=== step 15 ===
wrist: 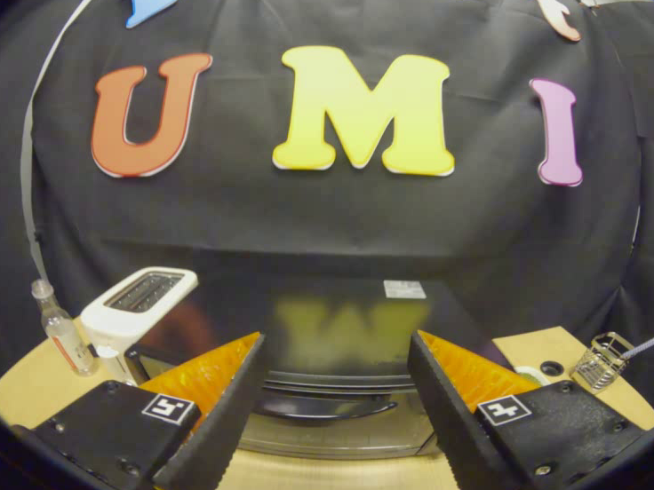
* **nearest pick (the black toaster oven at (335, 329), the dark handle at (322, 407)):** the dark handle
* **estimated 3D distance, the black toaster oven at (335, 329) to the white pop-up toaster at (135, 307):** 25.5 centimetres
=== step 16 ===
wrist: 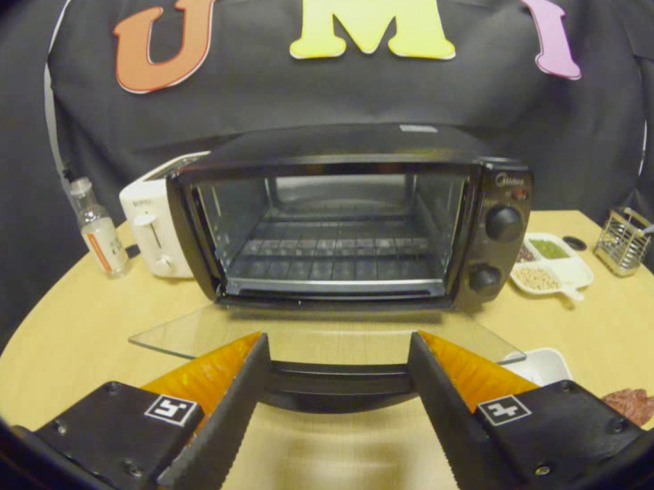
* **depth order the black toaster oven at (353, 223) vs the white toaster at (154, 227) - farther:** the black toaster oven
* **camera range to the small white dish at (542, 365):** 18.8 centimetres
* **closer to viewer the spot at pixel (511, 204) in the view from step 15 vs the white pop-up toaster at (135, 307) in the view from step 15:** the white pop-up toaster at (135, 307) in the view from step 15
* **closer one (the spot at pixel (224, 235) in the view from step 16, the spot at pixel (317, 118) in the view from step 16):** the spot at pixel (224, 235) in the view from step 16
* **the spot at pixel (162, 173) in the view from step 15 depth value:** 49.6 centimetres
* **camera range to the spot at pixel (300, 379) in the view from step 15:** 18.0 centimetres
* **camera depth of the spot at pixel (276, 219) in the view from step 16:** 43.9 centimetres
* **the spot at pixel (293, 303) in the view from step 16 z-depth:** 30.2 centimetres
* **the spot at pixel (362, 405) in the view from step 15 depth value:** 16.7 centimetres
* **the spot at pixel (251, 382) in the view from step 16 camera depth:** 11.3 centimetres
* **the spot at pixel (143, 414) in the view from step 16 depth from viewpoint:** 6.0 centimetres
